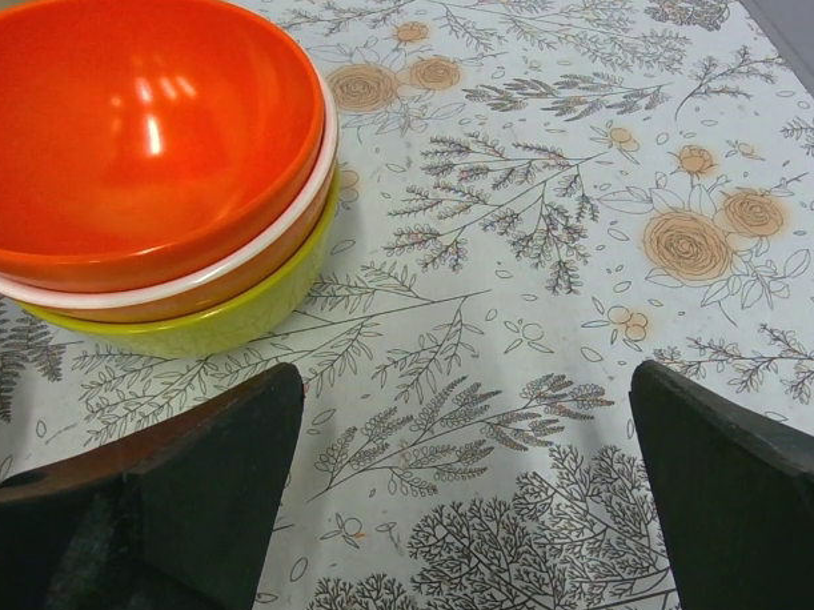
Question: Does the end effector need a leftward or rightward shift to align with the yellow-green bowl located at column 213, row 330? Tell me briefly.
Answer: From what I can see, left.

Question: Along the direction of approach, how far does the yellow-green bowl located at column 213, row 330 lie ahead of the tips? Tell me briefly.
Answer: Approximately 26 mm.

